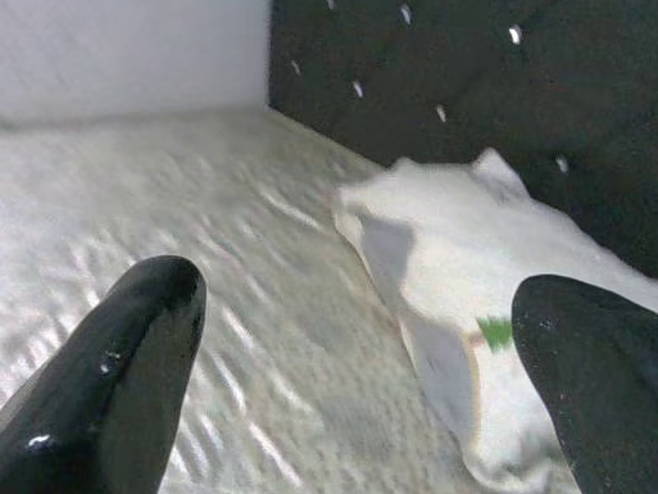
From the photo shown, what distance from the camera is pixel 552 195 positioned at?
93.0cm

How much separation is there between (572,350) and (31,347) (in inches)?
26.61

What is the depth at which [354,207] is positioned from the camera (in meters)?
0.844

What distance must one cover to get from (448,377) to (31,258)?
0.629 metres

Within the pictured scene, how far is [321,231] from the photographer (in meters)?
0.950

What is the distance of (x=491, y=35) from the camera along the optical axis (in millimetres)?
953

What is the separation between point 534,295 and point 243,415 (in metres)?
0.514

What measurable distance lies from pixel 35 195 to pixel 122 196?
15.2 cm

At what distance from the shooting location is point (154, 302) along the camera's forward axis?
0.080 meters

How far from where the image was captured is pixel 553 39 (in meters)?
0.870

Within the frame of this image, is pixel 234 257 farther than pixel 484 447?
Yes

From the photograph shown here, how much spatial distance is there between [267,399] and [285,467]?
0.092 m

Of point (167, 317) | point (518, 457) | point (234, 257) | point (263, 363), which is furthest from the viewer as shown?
point (234, 257)

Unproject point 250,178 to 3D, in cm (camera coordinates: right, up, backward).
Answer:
(-16.8, 14.5, -112.2)

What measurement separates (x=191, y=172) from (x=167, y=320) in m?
1.083

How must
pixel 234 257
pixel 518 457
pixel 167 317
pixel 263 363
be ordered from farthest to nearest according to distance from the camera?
pixel 234 257, pixel 263 363, pixel 518 457, pixel 167 317

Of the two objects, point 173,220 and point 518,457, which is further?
point 173,220

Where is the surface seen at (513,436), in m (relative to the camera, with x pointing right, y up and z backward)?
(0.173, -0.178, -0.482)

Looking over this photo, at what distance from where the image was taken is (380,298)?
0.787 m

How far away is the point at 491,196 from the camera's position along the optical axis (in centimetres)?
73.5

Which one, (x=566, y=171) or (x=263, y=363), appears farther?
(x=566, y=171)

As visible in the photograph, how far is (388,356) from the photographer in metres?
0.673

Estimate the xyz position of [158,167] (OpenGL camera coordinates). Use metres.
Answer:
(-0.368, 0.171, -1.126)
